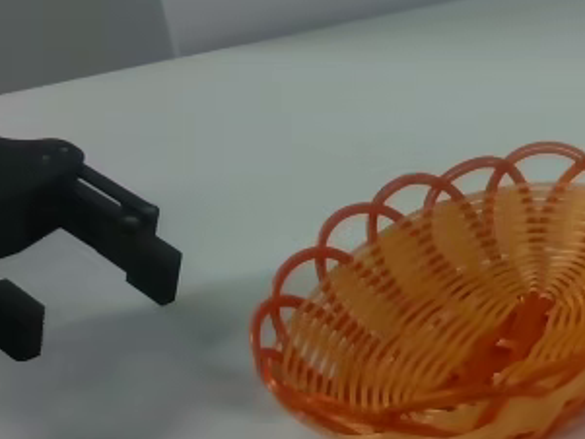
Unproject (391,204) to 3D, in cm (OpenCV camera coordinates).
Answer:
(4.4, -0.7, 52.6)

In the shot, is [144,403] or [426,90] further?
[426,90]

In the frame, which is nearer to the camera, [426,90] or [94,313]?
[94,313]

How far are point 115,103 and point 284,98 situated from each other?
0.368 ft

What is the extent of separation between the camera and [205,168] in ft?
2.017

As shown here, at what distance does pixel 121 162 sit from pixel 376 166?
147mm

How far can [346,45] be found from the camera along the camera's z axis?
0.792 meters

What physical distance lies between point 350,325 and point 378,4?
52.3 cm

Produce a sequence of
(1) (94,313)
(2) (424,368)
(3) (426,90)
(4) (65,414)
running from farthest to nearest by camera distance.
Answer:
(3) (426,90)
(1) (94,313)
(4) (65,414)
(2) (424,368)

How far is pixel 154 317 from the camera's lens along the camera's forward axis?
466mm

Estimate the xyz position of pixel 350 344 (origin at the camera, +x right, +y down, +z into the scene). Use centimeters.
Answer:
(1.8, 3.9, 36.4)

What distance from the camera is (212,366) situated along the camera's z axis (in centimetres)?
42.1

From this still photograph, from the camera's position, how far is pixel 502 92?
25.52 inches

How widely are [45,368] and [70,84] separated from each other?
395 millimetres

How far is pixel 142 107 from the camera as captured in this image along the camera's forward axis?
73.3 cm

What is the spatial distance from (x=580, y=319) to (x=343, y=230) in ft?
0.541

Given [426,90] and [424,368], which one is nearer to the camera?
[424,368]

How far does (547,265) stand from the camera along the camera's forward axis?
1.260ft

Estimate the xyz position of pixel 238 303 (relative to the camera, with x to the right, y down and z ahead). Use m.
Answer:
(-0.021, 0.033, 0.464)

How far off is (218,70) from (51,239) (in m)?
0.254

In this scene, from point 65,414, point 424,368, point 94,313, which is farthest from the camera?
point 94,313

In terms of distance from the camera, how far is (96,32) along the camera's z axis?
1.136 meters

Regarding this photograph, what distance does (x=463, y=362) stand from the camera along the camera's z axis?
1.201 feet
